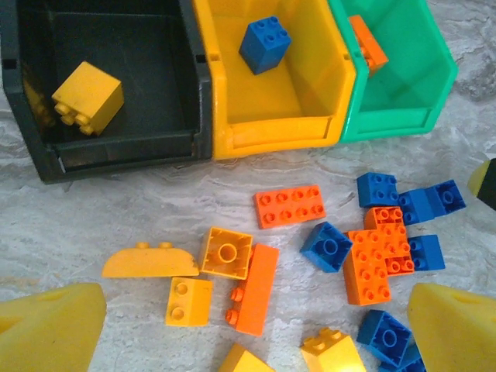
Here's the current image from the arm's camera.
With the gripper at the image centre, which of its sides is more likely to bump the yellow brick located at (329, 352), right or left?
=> right
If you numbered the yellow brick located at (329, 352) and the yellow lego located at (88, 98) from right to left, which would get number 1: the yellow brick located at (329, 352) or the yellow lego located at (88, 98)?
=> the yellow brick
